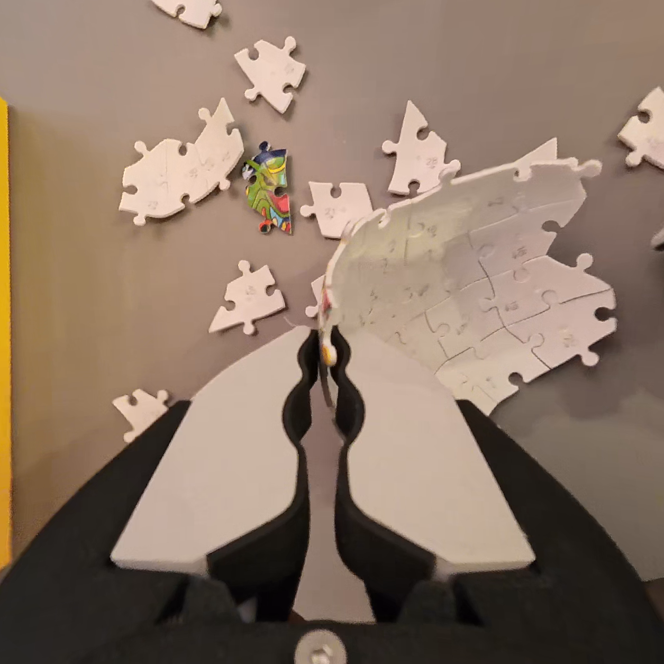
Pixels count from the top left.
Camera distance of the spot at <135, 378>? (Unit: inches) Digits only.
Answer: 8.8
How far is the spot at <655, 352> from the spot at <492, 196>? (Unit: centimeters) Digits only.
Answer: 9.6
